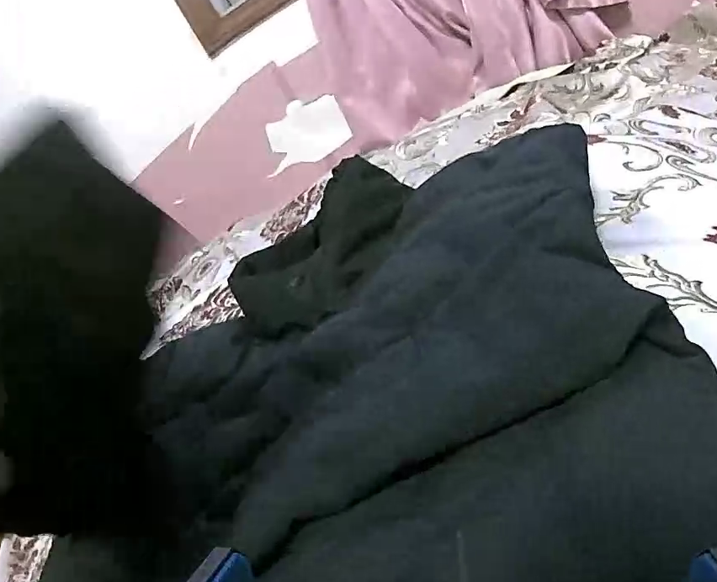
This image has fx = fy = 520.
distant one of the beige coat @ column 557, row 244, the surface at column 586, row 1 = no beige coat in this image
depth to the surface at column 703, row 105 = 22.4in
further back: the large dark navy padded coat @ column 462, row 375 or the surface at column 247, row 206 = the surface at column 247, row 206
